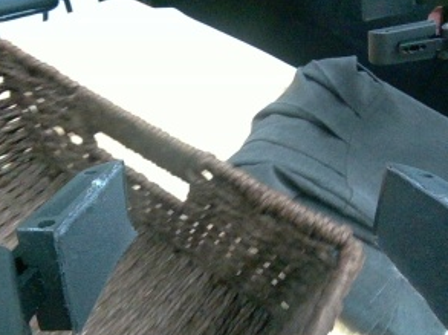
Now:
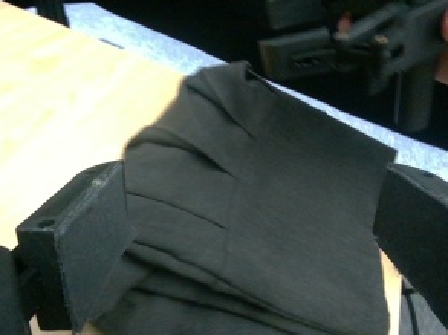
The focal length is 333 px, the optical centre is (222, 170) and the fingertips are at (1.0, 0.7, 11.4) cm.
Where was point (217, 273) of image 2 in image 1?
[347, 199]
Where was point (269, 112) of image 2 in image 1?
[373, 98]
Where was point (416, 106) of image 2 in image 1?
out of view
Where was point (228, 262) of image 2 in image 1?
[353, 195]
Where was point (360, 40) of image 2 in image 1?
out of view
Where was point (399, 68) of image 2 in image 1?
out of view
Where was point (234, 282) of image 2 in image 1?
[359, 208]
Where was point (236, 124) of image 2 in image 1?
[346, 105]
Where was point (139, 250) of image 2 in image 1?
[294, 177]
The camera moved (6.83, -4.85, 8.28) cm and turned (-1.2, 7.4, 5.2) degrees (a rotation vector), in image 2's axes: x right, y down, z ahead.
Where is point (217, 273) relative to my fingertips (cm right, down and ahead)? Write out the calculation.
Match in image 1: (347, 199)
Lens distortion: small
Without the rotation = (347, 199) rotated by (1.2, -7.4, -5.2) degrees = (302, 182)
Parallax in y = 182 − 273 = -91 px
Pixels from centre = 182 − 170 = 12 px
Depth = (focal length × move down − pixels from centre × move ahead) / parallax = (333 × (-4.85) − 12 × 8.28) / (-91) = (-1615.05 − 99.36) / (-91) = -1714.41 / (-91) = 18.8 cm
Right of the camera = (x − centre x) × depth / focal length = (217 − 222) × 18.8 / 333 = -0.3 cm
Down from the camera = (y − centre y) × depth / focal length = (273 − 170) × 18.8 / 333 = 5.8 cm
From the fingertips = (right, down, depth) − fingertips = (-0.3, 5.8, 18.8) − (1.0, 0.7, 11.4) = (-1.3, 5.1, 7.4) cm
Is that point where the fingertips would close? no
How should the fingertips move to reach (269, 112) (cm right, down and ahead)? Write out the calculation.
Match in image 1: (373, 98)
Lens distortion: small
Without the rotation = (373, 98) rotated by (1.2, -7.4, -5.2) degrees = (317, 83)
Parallax in x = 317 − 269 = 48 px
Pixels from centre = 317 − 222 = 95 px
Depth = (focal length × move right − pixels from centre × move ahead) / parallax = (333 × 6.83 − 95 × 8.28) / 48 = (2274.39 − 786.6) / 48 = 1487.79 / 48 = 31.0 cm
Right of the camera = (x − centre x) × depth / focal length = (269 − 222) × 31.0 / 333 = 4.4 cm
Down from the camera = (y − centre y) × depth / focal length = (112 − 170) × 31.0 / 333 = -5.4 cm
From the fingertips = (right, down, depth) − fingertips = (4.4, -5.4, 31.0) − (1.0, 0.7, 11.4) = (3.4, -6.1, 19.6) cm
Is that point where the fingertips would close? no
